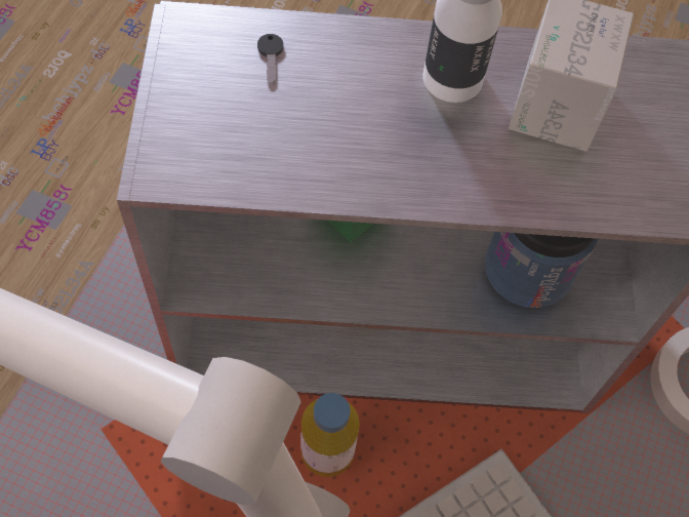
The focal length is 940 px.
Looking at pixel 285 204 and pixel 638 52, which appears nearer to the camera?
pixel 285 204

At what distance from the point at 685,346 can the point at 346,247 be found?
371 mm

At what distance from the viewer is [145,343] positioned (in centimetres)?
91.4

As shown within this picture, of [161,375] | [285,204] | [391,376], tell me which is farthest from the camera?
[391,376]

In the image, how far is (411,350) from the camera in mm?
916

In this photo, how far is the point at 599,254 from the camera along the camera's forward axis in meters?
0.785

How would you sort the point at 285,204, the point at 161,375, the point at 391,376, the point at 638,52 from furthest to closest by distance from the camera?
the point at 391,376
the point at 638,52
the point at 285,204
the point at 161,375

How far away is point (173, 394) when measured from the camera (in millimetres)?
482

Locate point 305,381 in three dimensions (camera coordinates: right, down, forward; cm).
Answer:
(-3.8, 11.7, 89.5)

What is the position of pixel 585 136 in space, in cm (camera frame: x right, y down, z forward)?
(15.9, -8.0, 61.7)

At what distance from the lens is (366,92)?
64.5 cm

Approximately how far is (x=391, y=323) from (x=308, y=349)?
0.604 feet

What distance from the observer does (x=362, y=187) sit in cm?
60.9

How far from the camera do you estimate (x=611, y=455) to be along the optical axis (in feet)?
2.896

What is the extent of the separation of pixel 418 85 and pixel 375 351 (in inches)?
13.30

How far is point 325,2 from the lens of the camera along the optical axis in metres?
2.109

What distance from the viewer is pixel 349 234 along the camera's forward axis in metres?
0.770

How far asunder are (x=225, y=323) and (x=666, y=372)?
431 millimetres

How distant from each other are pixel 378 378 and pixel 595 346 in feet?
0.673

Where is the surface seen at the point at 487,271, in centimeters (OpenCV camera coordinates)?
(11.6, 1.0, 76.0)

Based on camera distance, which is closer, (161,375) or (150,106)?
(161,375)

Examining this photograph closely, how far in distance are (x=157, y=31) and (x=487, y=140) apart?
0.244m
